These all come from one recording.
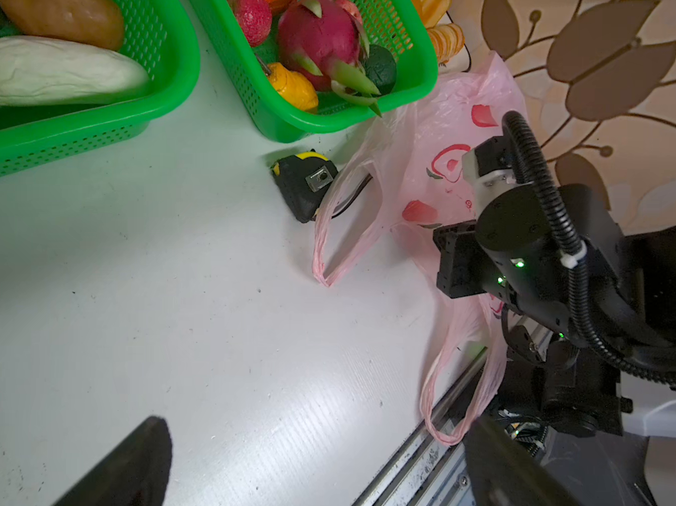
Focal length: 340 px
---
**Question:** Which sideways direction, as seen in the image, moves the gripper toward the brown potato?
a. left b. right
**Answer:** a

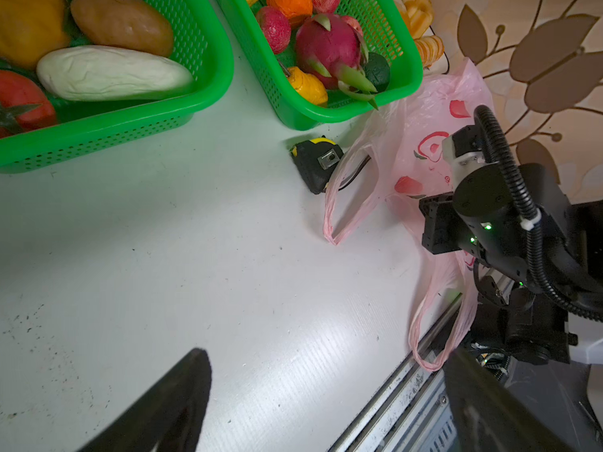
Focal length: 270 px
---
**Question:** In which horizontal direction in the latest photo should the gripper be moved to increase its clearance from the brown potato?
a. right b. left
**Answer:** a

